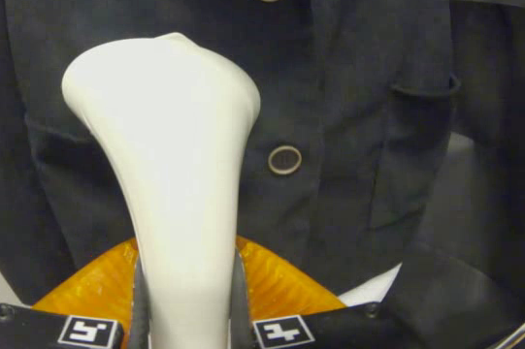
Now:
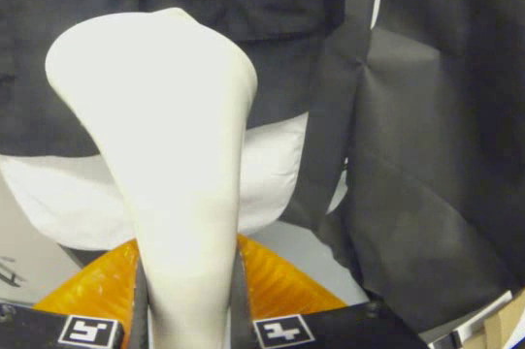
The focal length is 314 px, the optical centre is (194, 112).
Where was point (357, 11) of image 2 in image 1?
hidden
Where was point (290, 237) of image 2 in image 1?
hidden
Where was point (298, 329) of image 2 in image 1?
on the gripper
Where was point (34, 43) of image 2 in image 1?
hidden
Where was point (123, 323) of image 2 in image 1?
on the gripper
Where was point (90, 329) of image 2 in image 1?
on the gripper
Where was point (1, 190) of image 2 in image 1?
hidden
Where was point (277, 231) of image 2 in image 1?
hidden
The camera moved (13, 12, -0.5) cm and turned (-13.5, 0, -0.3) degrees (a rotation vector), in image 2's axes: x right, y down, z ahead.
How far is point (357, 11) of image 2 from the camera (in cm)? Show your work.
In image 1: hidden, so can't triangulate
Estimated depth ~ 70.9 cm
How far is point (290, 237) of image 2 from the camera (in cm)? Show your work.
In image 1: hidden, so can't triangulate
Estimated depth ~ 112.3 cm
